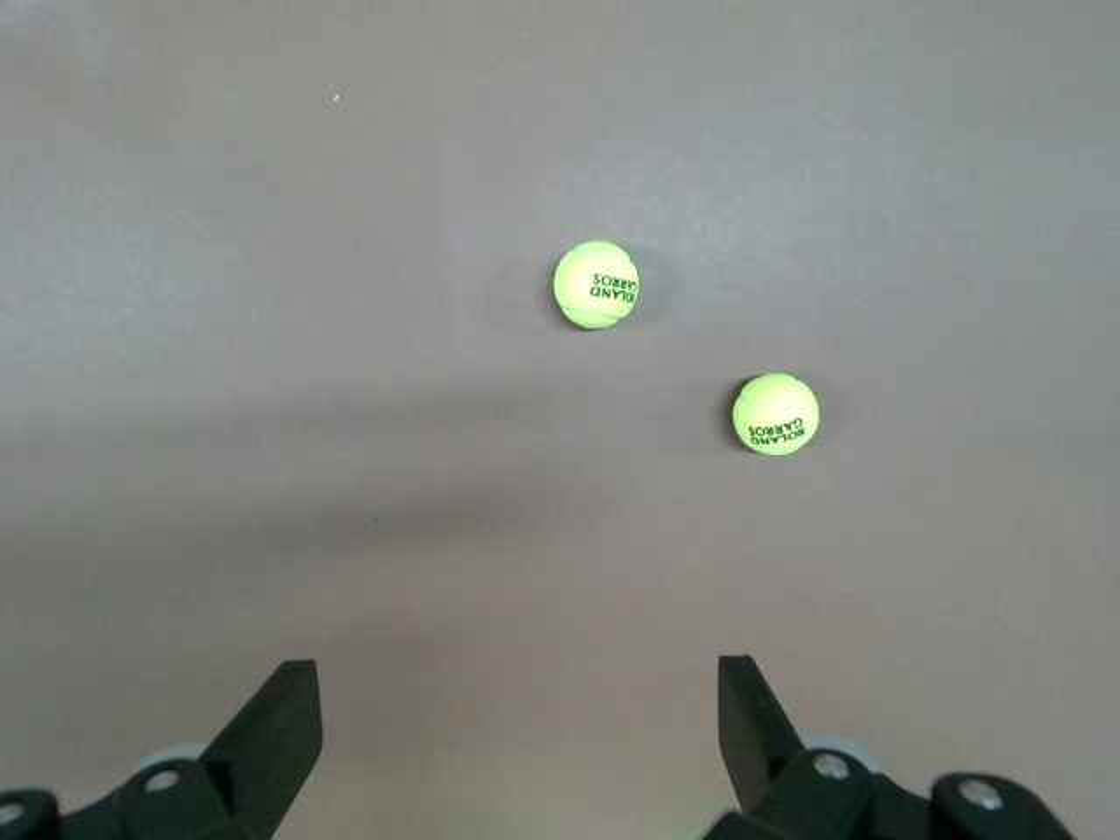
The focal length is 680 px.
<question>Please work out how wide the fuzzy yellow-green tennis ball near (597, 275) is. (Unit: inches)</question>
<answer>2.6 in</answer>
